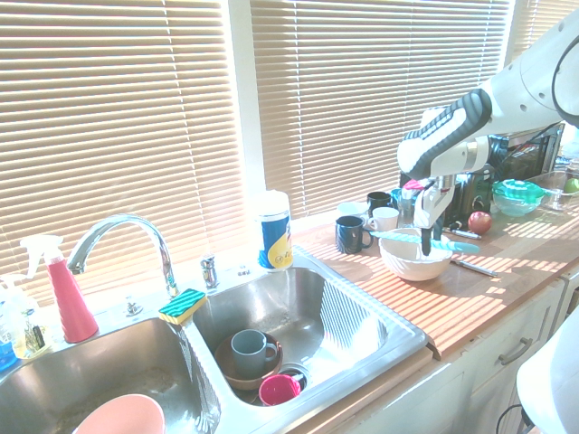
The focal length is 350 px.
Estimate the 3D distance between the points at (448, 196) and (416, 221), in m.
0.150
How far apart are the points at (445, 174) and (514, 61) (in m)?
0.251
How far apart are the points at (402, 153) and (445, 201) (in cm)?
24.8
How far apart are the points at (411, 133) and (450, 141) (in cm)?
11.9
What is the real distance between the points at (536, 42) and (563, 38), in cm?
5.0
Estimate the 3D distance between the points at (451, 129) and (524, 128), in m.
0.098
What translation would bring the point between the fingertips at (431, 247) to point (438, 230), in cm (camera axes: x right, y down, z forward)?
2.2, -4.4, 1.4
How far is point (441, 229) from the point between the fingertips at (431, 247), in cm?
5.5
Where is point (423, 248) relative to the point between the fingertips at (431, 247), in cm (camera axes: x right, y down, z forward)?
-3.7, -0.1, -4.2
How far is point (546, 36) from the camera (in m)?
0.431
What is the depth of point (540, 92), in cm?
44.9
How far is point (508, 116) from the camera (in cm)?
49.9
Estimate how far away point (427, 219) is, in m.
0.780
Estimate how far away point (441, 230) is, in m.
0.917
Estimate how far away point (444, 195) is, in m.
0.858
